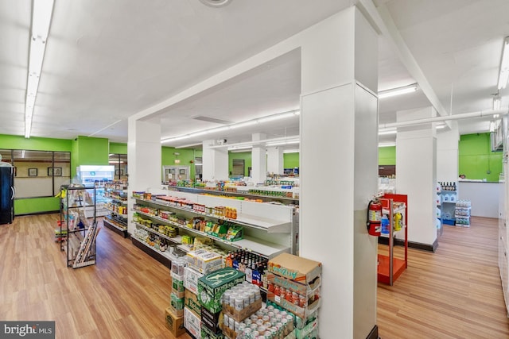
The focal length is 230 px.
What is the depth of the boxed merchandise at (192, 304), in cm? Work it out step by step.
Edges: (185, 289), (199, 316)
True size: about 33.6 cm
Size in pixels = sqrt((199 - 185)^2 + (316 - 289)^2) = 30 px
Depth = focal length * true size / size in pixels = 230 * 33.6 / 30 = 257.6 cm
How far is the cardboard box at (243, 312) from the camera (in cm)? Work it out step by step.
Edges: (222, 311), (261, 306)
True size: about 35.1 cm
Size in pixels = sqrt((261 - 222)^2 + (311 - 306)^2) = 39 px
Depth = focal length * true size / size in pixels = 230 * 35.1 / 39 = 207.0 cm
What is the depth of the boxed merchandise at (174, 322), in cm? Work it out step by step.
Edges: (170, 307), (174, 336)
True size: about 33.2 cm
Size in pixels = sqrt((174 - 170)^2 + (336 - 307)^2) = 29 px
Depth = focal length * true size / size in pixels = 230 * 33.2 / 29 = 263.3 cm
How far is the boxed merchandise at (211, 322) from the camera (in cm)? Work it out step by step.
Edges: (201, 306), (221, 333)
True size: about 31.5 cm
Size in pixels = sqrt((221 - 201)^2 + (333 - 306)^2) = 34 px
Depth = focal length * true size / size in pixels = 230 * 31.5 / 34 = 213.1 cm
